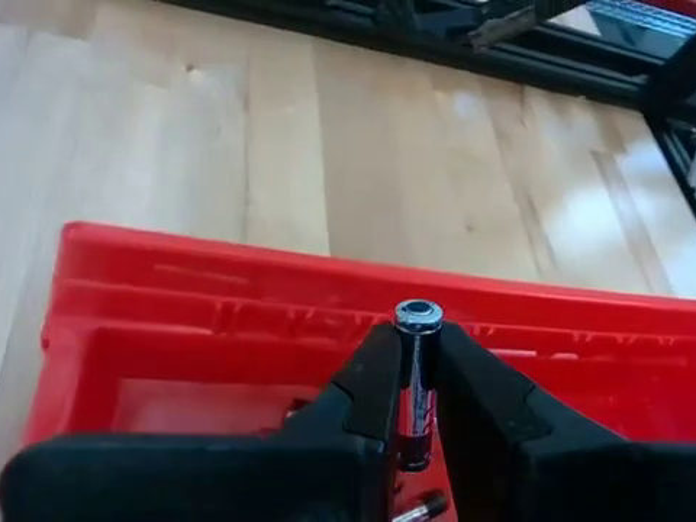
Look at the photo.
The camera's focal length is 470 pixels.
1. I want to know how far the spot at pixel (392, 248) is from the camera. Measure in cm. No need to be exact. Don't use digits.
twenty-eight centimetres
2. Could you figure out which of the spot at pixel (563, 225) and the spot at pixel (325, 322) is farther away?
the spot at pixel (563, 225)
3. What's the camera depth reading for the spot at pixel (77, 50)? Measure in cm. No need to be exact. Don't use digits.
twenty-eight centimetres
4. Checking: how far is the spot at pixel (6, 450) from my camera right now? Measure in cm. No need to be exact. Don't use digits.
eighteen centimetres
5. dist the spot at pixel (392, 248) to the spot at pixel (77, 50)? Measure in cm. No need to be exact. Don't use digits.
twenty-two centimetres
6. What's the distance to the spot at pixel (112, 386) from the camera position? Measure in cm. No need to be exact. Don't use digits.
nineteen centimetres
